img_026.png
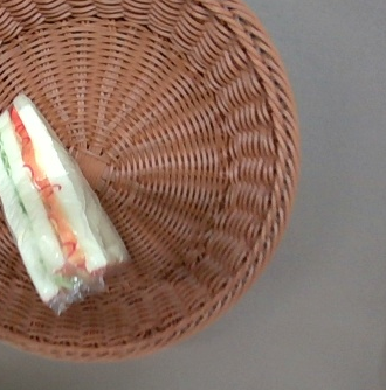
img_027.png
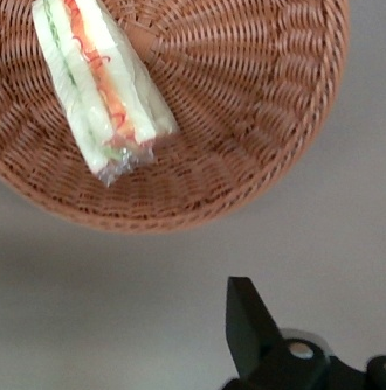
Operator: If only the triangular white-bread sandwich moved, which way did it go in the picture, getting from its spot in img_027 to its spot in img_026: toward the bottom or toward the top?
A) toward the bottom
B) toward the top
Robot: A) toward the bottom
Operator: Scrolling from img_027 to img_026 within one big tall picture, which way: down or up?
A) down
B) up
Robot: B) up
